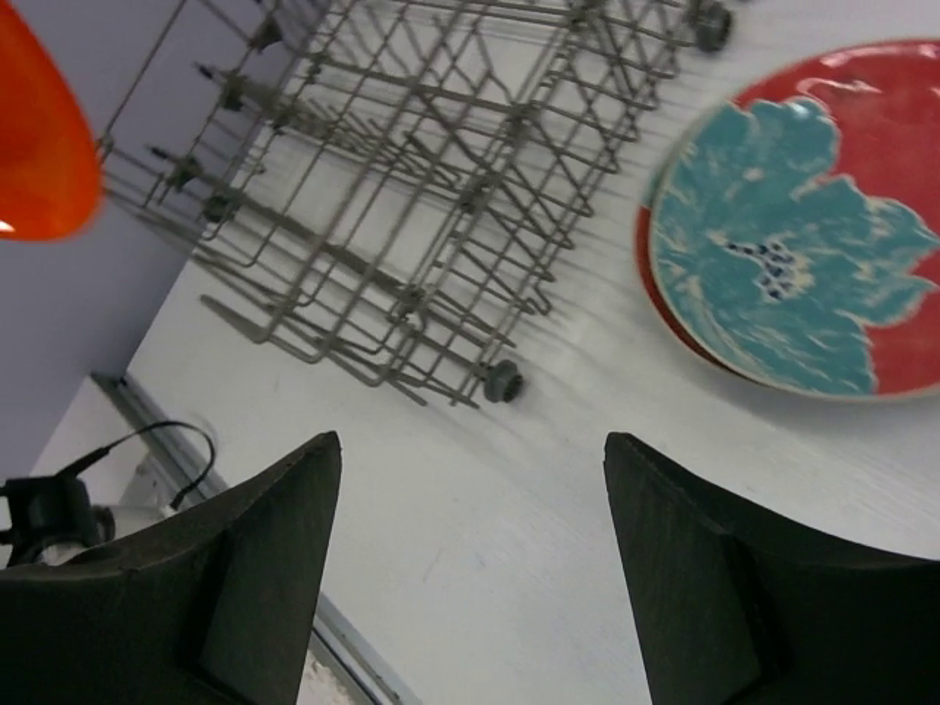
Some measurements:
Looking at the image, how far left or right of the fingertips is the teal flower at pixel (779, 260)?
right by 18 cm
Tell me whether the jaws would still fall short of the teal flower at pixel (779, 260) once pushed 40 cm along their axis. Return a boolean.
false
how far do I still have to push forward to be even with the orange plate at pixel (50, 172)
11 cm
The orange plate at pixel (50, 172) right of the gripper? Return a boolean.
false
